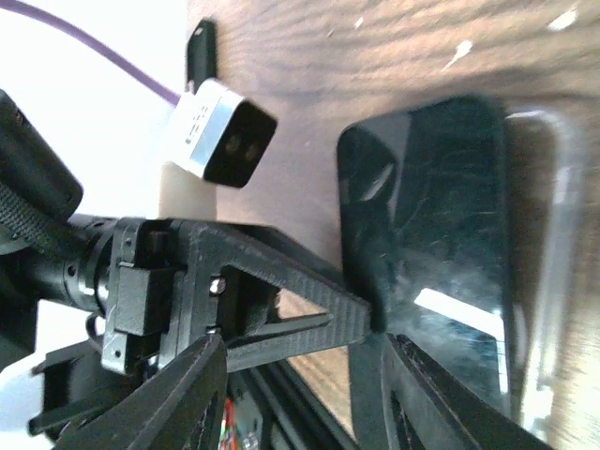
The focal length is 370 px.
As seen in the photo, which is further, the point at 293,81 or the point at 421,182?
the point at 293,81

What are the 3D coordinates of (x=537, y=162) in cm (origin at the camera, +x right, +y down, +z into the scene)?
(7.5, -1.9, 11.3)

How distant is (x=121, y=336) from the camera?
0.145 metres

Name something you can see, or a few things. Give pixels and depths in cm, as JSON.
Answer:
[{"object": "screen", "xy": [431, 235], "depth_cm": 13.4}]

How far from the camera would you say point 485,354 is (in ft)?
0.392

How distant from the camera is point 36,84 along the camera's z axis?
47.6 cm

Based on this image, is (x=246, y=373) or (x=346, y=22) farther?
(x=246, y=373)

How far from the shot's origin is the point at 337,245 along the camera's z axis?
206 millimetres

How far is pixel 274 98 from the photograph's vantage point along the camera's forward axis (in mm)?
266

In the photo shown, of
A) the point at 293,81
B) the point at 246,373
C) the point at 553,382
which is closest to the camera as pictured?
the point at 553,382

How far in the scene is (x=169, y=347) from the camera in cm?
15.4

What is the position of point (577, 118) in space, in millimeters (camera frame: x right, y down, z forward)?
(80, -30, 104)

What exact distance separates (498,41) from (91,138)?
1.795ft

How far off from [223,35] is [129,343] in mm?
314

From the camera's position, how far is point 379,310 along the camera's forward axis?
0.160 m

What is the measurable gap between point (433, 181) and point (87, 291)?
0.166 meters

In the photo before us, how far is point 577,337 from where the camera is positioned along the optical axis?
10.6 centimetres
